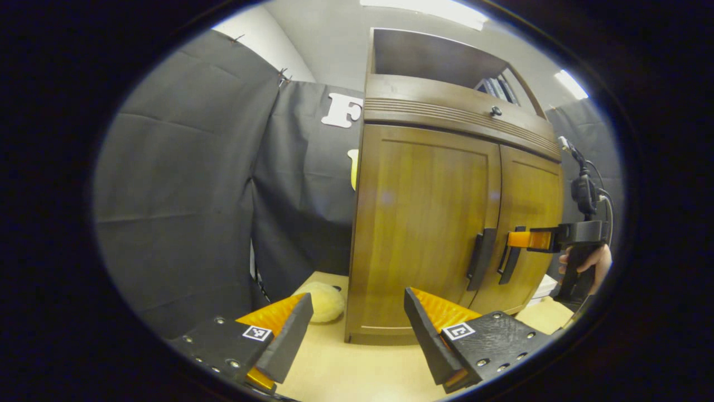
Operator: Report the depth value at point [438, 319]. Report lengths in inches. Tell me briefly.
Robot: I'd estimate 3.4 in.
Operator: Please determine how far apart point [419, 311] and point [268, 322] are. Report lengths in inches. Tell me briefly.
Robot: ~4.1 in
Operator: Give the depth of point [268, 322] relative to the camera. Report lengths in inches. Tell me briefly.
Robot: Depth: 3.3 in.
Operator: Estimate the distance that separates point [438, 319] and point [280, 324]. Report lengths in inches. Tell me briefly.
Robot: Estimated: 4.1 in.
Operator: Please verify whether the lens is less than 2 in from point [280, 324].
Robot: No
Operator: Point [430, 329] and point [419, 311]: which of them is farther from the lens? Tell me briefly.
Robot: I think point [419, 311].
